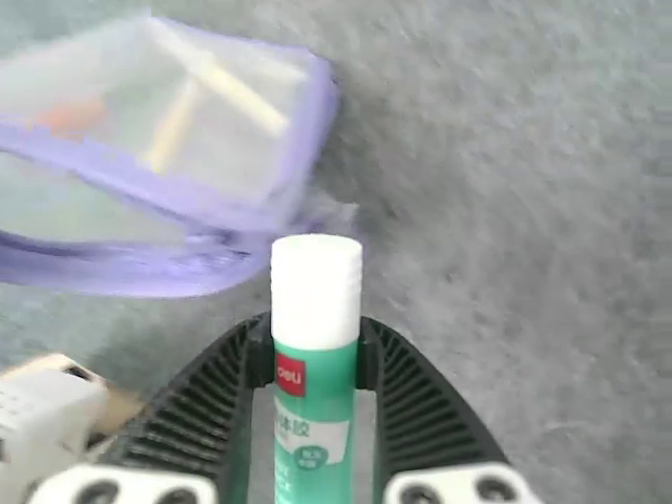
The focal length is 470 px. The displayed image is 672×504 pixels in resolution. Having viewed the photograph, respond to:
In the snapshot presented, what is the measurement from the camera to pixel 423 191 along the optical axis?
29.3 centimetres

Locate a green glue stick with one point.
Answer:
(316,316)

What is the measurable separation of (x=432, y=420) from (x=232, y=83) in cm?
27.1

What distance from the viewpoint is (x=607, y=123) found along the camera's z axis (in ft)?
0.942

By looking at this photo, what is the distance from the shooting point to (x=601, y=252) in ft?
0.929

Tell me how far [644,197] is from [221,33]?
0.281 m

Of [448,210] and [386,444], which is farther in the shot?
[448,210]

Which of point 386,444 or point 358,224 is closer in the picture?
point 386,444

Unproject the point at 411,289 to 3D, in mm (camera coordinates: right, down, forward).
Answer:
(40, 22, 290)

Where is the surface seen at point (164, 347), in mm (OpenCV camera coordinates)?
(-114, 59, 299)

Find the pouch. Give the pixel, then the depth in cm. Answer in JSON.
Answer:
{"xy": [169, 117], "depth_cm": 30.6}

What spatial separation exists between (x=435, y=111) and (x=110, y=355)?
0.255m

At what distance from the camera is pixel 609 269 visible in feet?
0.926

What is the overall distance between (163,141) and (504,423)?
0.274 meters

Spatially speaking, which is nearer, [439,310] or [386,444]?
[386,444]

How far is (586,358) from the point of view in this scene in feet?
0.919

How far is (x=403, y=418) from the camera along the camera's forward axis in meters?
0.093

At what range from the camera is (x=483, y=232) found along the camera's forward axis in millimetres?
289

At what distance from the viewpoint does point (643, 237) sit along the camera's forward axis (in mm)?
282
